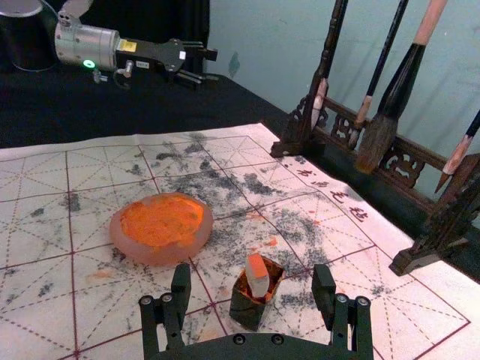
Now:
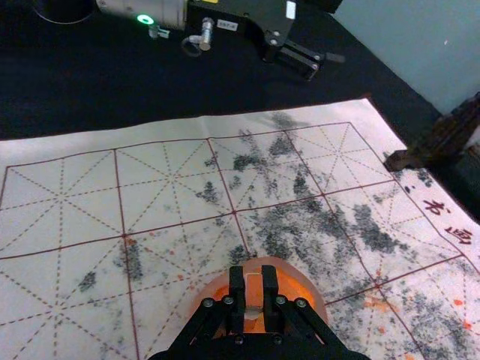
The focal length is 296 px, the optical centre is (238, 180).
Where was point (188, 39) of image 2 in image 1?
[116, 71]
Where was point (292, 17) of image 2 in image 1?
[183, 58]
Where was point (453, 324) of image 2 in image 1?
[306, 221]
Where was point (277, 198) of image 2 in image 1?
[187, 172]
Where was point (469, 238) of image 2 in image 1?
[326, 185]
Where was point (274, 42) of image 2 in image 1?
[171, 70]
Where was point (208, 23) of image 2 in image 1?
[129, 63]
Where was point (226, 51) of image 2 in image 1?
[157, 103]
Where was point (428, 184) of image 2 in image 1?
[302, 163]
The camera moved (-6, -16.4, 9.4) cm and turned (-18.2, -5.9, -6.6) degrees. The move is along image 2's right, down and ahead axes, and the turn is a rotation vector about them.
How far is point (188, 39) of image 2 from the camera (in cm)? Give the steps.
Same point in image 1: (116, 71)
Lens distortion: small
Without the rotation = (116, 71) rotated by (18.2, 5.9, 6.6) degrees = (151, -62)
Parallax in y = -62 − 39 = -101 px
Pixels from centre = -62 − 180 = -242 px
Depth = (focal length × move down − pixels from centre × move ahead) / parallax = (296 × (-16.4) − (-242) × 9.4) / (-101) = (-4854.4 − (-2274.8)) / (-101) = -2579.6 / (-101) = 25.5 cm
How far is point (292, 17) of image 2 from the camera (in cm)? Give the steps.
Same point in image 1: (183, 58)
Lens distortion: small
Without the rotation = (183, 58) rotated by (18.2, 5.9, 6.6) degrees = (229, -76)
Parallax in y = -76 − 17 = -93 px
Pixels from centre = -76 − 180 = -256 px
Depth = (focal length × move down − pixels from centre × move ahead) / parallax = (296 × (-16.4) − (-256) × 9.4) / (-93) = (-4854.4 − (-2406.4)) / (-93) = -2448 / (-93) = 26.3 cm
